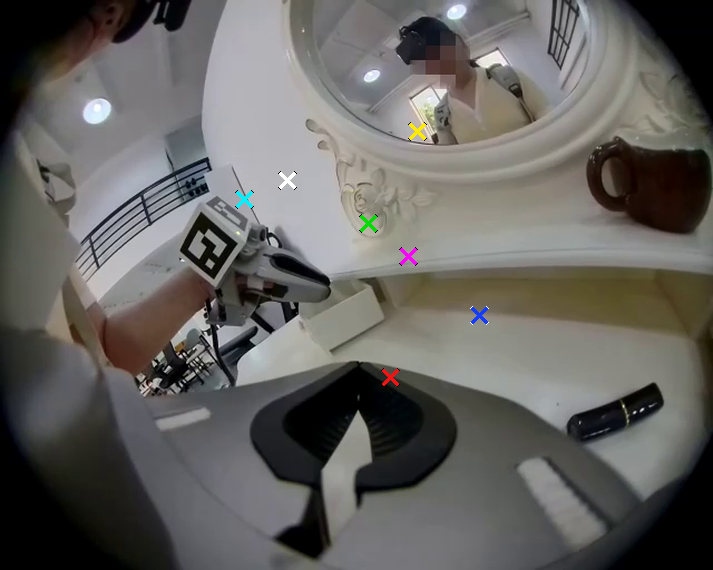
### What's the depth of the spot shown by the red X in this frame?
0.085 m

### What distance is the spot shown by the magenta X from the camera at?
0.208 m

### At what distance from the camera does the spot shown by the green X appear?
0.352 m

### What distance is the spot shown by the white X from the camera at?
0.549 m

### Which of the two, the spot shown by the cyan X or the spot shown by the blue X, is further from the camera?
the spot shown by the cyan X

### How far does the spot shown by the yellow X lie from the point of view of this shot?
0.202 m

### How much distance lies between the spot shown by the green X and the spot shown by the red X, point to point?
0.321 m

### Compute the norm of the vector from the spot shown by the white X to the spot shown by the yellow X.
0.521 m

